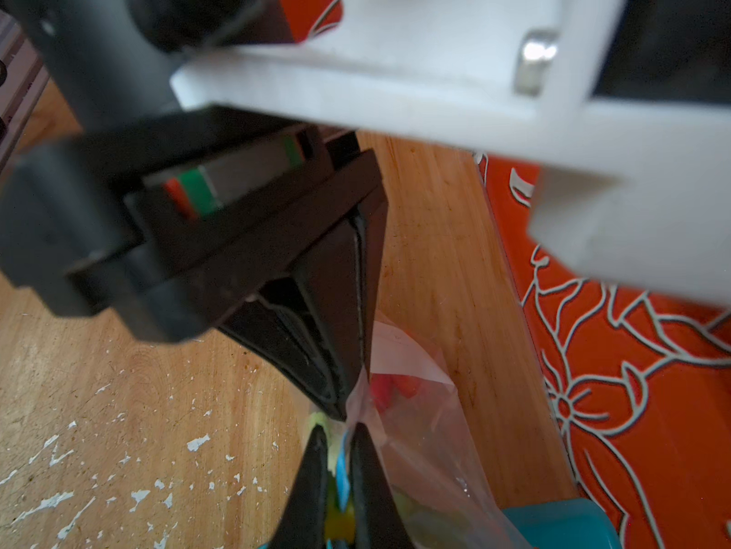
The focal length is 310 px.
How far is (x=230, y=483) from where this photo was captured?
287mm

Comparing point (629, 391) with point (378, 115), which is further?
point (629, 391)

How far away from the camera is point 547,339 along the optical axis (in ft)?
1.754

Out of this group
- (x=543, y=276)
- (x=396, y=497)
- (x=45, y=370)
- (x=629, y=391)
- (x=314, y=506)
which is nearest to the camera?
(x=314, y=506)

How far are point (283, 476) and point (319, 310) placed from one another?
0.304 meters

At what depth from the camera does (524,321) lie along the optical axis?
54.7 centimetres

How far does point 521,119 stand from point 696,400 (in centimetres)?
50.7

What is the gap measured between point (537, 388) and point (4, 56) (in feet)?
2.784

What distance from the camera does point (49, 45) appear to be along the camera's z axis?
5.4 cm

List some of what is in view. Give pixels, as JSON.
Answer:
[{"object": "yellowish slider", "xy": [338, 523]}]

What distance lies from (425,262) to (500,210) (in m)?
0.243

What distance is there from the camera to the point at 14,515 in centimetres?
22.0

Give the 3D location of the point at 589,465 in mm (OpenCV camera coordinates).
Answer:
(308, 248, 467)

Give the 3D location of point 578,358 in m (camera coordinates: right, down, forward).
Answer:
(0.313, 0.115, 0.491)

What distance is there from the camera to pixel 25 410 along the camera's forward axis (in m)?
0.243

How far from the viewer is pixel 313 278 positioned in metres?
0.070

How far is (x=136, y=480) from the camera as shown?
259 millimetres

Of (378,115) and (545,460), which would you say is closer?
(378,115)
